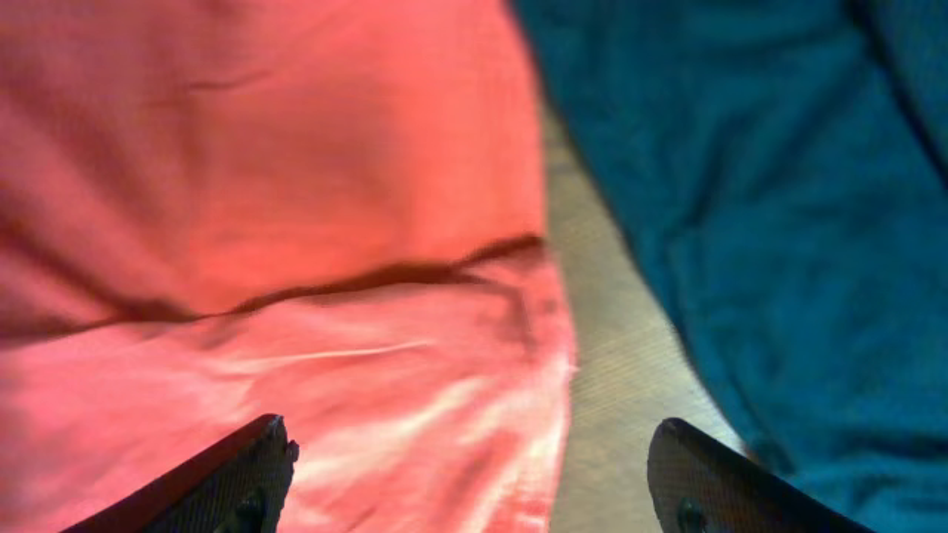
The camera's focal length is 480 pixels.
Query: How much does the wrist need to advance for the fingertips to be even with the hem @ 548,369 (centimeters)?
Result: 9.8 cm
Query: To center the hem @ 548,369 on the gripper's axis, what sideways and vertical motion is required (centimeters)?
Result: right 3.3 cm / down 5.6 cm
